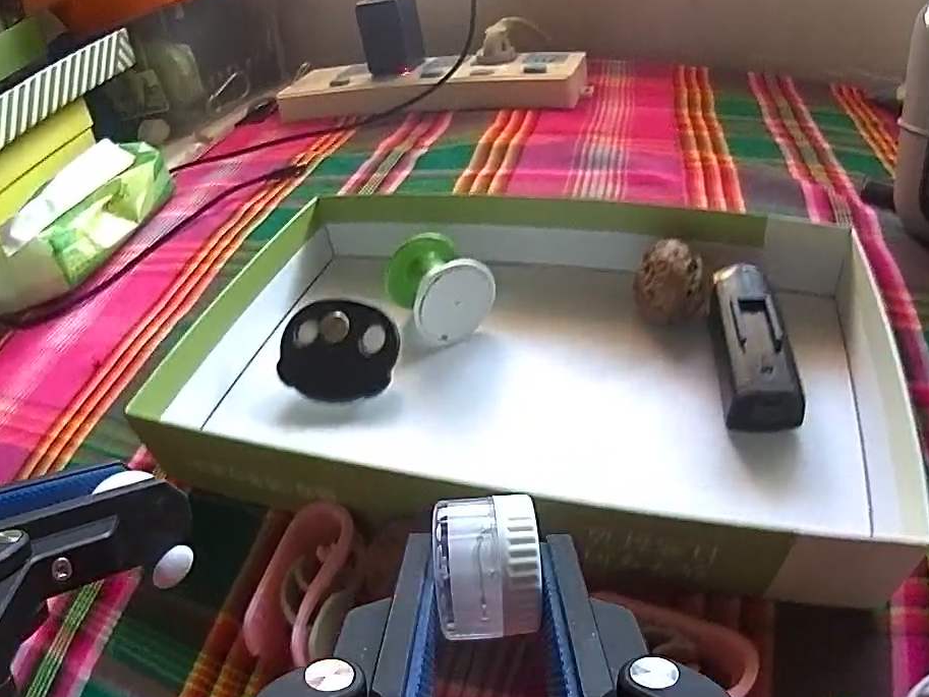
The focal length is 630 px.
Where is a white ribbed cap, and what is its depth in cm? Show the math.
Pixel: (486, 568)
Edges: (481, 498), (494, 639)
Span in the image = sqrt((494 - 481)^2 + (639 - 498)^2) = 142 px
Real span ≈ 2.6 cm
Distance from the camera = focal length * real span / span in the image = 630 * 2.6 / 142 = 11.5 cm
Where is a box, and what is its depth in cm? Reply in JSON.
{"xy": [889, 426], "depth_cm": 15.9}
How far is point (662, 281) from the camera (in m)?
0.217
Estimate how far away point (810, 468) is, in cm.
17.9
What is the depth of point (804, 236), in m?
0.219
